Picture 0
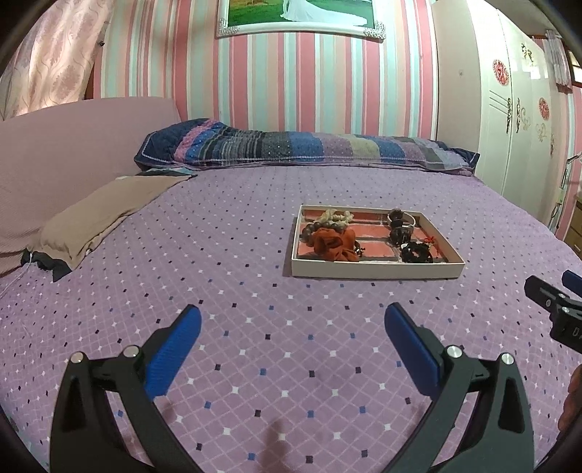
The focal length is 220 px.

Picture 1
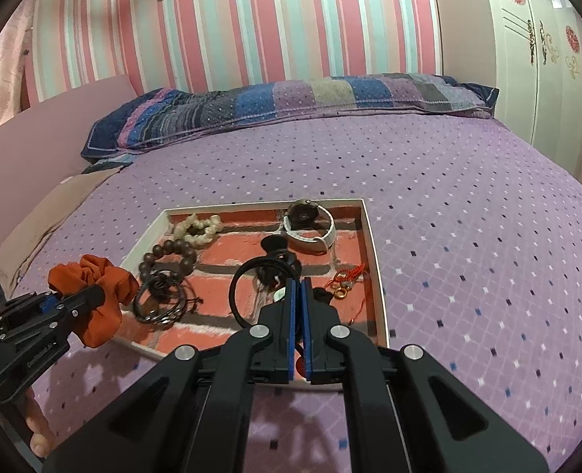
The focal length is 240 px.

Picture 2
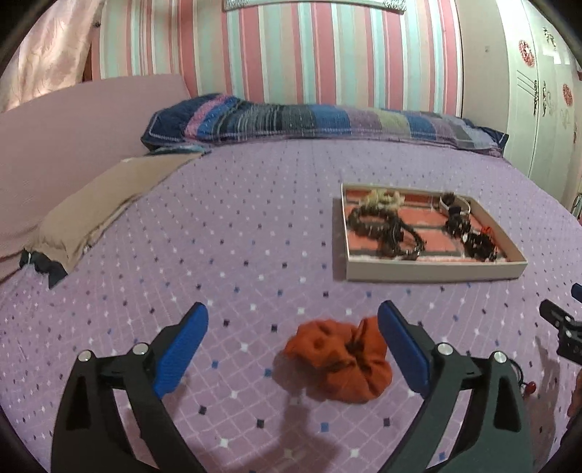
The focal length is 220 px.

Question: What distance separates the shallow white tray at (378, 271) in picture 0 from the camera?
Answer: 35.2 centimeters.

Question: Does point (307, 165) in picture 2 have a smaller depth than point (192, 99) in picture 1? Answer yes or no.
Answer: Yes.

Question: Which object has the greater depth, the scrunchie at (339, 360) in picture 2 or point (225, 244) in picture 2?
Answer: Point (225, 244) in picture 2.

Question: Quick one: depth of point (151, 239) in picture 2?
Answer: 37.8 centimeters.

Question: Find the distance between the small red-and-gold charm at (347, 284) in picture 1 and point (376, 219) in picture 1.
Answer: 13.3 centimeters.

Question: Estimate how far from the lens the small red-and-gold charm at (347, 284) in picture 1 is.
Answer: 24.8 centimeters.

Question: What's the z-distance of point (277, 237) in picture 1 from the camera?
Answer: 26.2 centimeters.

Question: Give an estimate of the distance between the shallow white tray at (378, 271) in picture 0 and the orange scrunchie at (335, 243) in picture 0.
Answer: 8.9 centimeters.

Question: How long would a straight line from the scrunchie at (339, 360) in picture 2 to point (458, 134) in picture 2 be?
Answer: 143.3 centimeters.

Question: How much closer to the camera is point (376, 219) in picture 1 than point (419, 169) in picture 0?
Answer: 81.3 centimeters.

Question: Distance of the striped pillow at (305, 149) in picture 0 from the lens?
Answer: 112.8 centimeters.

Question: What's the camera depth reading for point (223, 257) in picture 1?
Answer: 31.4 centimeters.

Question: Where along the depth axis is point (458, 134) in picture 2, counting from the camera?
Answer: 94.3 centimeters.

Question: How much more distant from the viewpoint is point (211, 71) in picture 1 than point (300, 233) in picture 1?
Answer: 92.8 centimeters.

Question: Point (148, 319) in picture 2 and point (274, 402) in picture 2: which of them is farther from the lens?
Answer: Point (148, 319) in picture 2.

